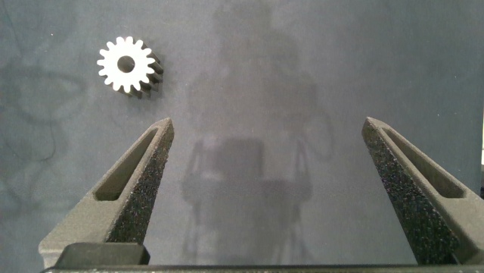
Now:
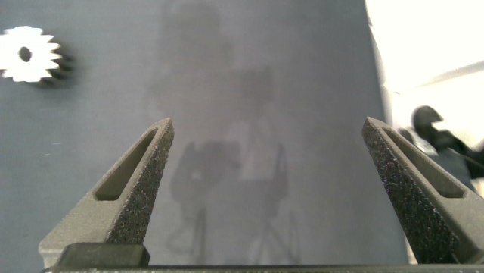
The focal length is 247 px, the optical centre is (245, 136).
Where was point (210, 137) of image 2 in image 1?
[281, 177]
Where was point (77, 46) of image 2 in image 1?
[170, 59]
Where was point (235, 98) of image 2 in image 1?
[315, 141]
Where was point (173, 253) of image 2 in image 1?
out of view
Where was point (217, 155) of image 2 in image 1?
[284, 197]
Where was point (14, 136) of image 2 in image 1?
[95, 137]
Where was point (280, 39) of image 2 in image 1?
[376, 87]
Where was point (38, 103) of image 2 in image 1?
[123, 109]
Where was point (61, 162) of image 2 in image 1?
hidden
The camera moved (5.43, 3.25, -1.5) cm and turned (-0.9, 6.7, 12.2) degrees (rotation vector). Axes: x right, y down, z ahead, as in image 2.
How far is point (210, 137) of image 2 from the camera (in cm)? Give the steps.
Same point in image 1: (281, 177)
Lens distortion: small
Without the rotation = (281, 177) rotated by (0.9, -6.7, -12.2) degrees = (259, 167)
Disparity in x = 259 - 210 = 49 px
Pixels from centre = 259 - 245 = 14 px
Depth = (focal length * move right - pixels from centre * move ahead) / disparity = (247 * 5.43 - 14 * (-1.5)) / 49 = (1341.21 - (-21)) / 49 = 1362.21 / 49 = 27.8 cm
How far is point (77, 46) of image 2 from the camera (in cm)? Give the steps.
Same point in image 1: (170, 59)
Lens distortion: small
Without the rotation = (170, 59) rotated by (0.9, -6.7, -12.2) degrees = (121, 73)
Disparity in x = 121 - 77 = 44 px
Pixels from centre = 121 - 245 = -124 px
Depth = (focal length * move right - pixels from centre * move ahead) / disparity = (247 * 5.43 - (-124) * (-1.5)) / 44 = (1341.21 - 186) / 44 = 1155.21 / 44 = 26.3 cm
